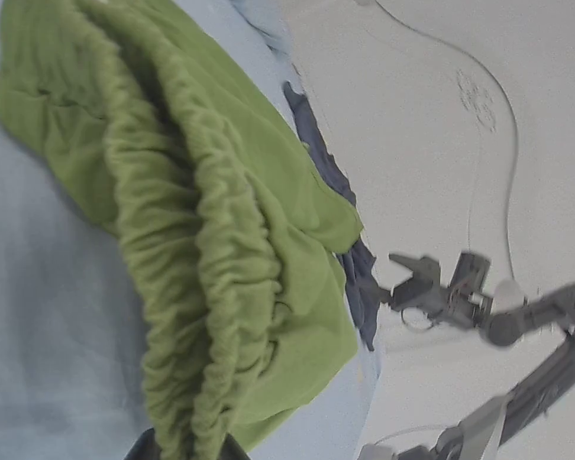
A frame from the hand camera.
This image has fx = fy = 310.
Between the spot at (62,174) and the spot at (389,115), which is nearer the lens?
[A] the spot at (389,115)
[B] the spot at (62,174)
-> [B] the spot at (62,174)
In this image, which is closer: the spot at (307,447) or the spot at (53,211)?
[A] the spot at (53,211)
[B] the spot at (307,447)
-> [A] the spot at (53,211)
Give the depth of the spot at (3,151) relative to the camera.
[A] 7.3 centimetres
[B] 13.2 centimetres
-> [A] 7.3 centimetres
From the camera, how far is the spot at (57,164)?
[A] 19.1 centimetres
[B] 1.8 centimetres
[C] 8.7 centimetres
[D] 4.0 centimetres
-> [C] 8.7 centimetres
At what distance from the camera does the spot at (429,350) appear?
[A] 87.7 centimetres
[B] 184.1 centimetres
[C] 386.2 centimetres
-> [A] 87.7 centimetres
